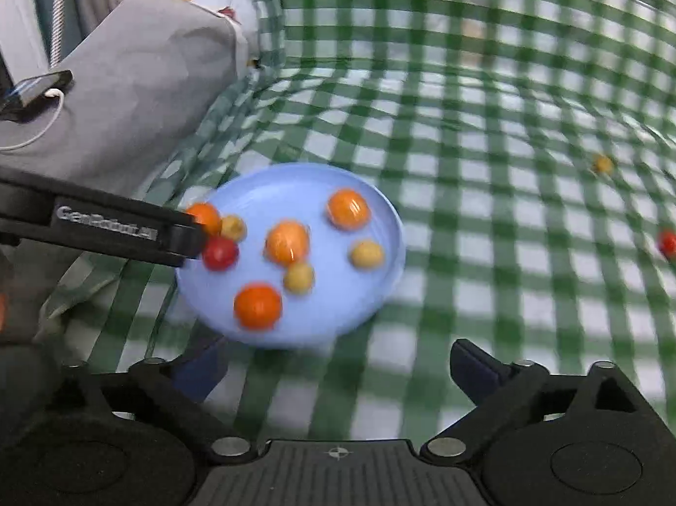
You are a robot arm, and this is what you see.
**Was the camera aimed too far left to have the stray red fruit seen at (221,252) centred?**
no

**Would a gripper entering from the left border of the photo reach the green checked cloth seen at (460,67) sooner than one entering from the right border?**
no

